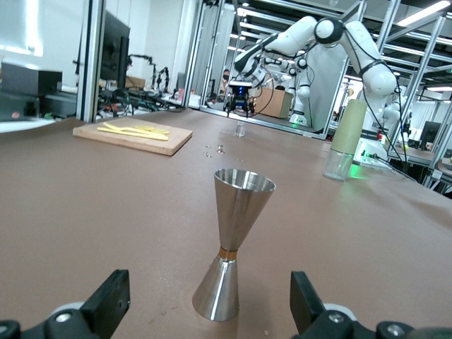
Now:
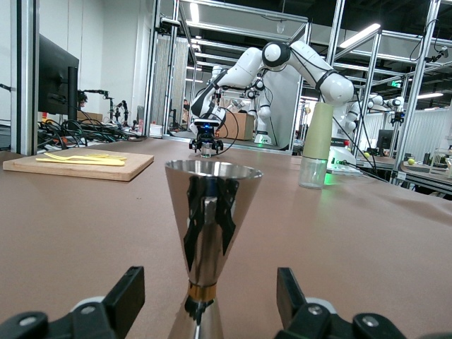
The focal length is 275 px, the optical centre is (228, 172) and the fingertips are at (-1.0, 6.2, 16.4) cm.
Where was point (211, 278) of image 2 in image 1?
[234, 246]
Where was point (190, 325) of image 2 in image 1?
[218, 272]
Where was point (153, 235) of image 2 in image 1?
[191, 207]
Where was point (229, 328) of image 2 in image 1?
[243, 280]
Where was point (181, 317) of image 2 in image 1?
[213, 267]
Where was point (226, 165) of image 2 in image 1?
[253, 175]
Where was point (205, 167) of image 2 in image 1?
[239, 175]
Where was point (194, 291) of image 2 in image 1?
[223, 252]
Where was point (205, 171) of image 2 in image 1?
[238, 181]
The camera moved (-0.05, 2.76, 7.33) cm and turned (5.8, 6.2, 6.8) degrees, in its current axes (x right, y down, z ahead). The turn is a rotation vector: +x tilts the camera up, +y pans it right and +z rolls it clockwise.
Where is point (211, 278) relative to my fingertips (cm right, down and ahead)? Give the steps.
In image 1: (234, 246)
Lens distortion: small
With the camera's turn undone = (234, 246) rotated by (-5.8, -6.2, -6.8) degrees = (215, 277)
Disparity in x = 215 - 211 = 4 px, too small to triangulate
Depth: about 13.6 cm
Right of the camera = (x - centre x) * depth / focal length = (211 - 228) * 13.6 / 275 = -0.8 cm
Down from the camera = (y - centre y) * depth / focal length = (278 - 172) * 13.6 / 275 = 5.2 cm
Offset = (right, down, depth) - fingertips = (-0.8, 5.2, 13.6) - (-1.0, 6.2, 16.4) = (0.2, -1.0, -2.8) cm
Is that point where the fingertips would close? maybe
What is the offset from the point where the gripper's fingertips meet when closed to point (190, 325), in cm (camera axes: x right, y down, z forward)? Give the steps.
In image 1: (218, 272)
Lens distortion: small
With the camera's turn undone = (218, 272) rotated by (-5.8, -6.2, -6.8) degrees = (201, 308)
Disparity in y = 308 - 325 = -17 px
Pixels from centre = 308 - 172 = 136 px
Depth = (focal length * move down - pixels from centre * move ahead) / disparity = (275 * 2.76 - 136 * 7.33) / (-17) = (759 - 996.88) / (-17) = -237.88 / (-17) = 14.0 cm
Right of the camera = (x - centre x) * depth / focal length = (190 - 228) * 14.0 / 275 = -1.9 cm
Down from the camera = (y - centre y) * depth / focal length = (325 - 172) * 14.0 / 275 = 7.8 cm
Offset = (right, down, depth) - fingertips = (-1.9, 7.8, 14.0) - (-1.0, 6.2, 16.4) = (-0.9, 1.6, -2.4) cm
Is that point where the fingertips would close? maybe
